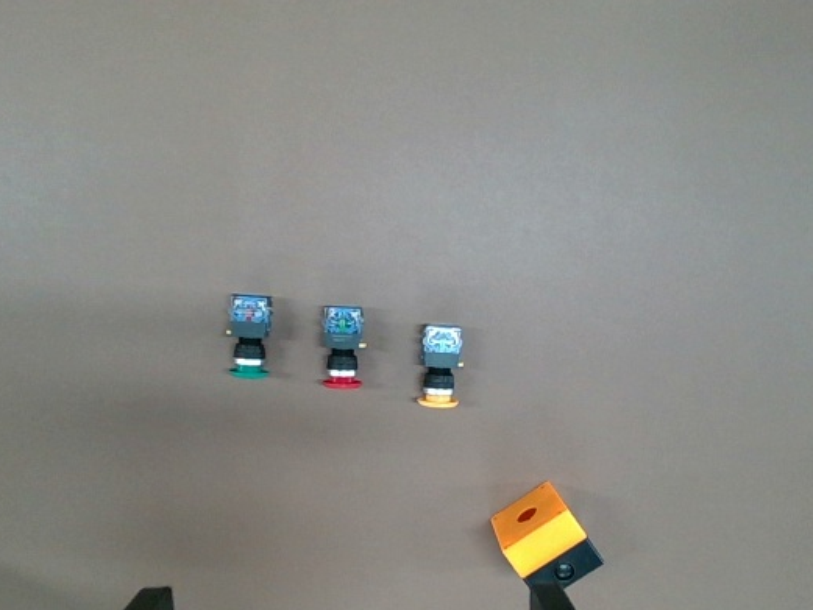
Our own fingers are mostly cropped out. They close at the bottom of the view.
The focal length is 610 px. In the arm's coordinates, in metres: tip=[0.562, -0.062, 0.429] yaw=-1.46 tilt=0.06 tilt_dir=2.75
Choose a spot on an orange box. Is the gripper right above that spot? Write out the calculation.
Orange box: at (545, 528)
Spot straight below the gripper: (389, 361)
Offset right in the picture ≈ 0.139 m
Offset up in the picture ≈ -0.142 m
Picture right, in the arm's axes = (cos(yaw), sin(yaw)) = (cos(-1.46), sin(-1.46)) = (0.111, -0.994)
Picture up, in the arm's axes = (-sin(yaw), cos(yaw)) = (0.994, 0.111)
Move = offset right * picture right + offset up * picture up = 0.139 * (0.111, -0.994) + (-0.142) * (0.994, 0.111) = (-0.126, -0.154) m
New position = tip + move = (0.562, -0.062) + (-0.126, -0.154) = (0.436, -0.216) m
Distance to move = sqrt((-0.126)^2 + (-0.154)^2) = 0.199 m
Lined up (within 0.02 m)? 0.199 >= 0.02, so no
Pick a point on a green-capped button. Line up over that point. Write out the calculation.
Green-capped button: at (252, 337)
Spot straight below the gripper: (389, 361)
Offset right in the picture ≈ -0.128 m
Offset up in the picture ≈ 0.028 m
Picture right, in the arm's axes = (cos(yaw), sin(yaw)) = (cos(-1.46), sin(-1.46)) = (0.111, -0.994)
Picture up, in the arm's axes = (-sin(yaw), cos(yaw)) = (0.994, 0.111)
Move = offset right * picture right + offset up * picture up = -0.128 * (0.111, -0.994) + 0.028 * (0.994, 0.111) = (0.014, 0.130) m
New position = tip + move = (0.562, -0.062) + (0.014, 0.130) = (0.576, 0.068) m
Distance to move = sqrt(0.014^2 + 0.130^2) = 0.131 m
Lined up before moving (within 0.02 m)? 0.131 >= 0.02, so no
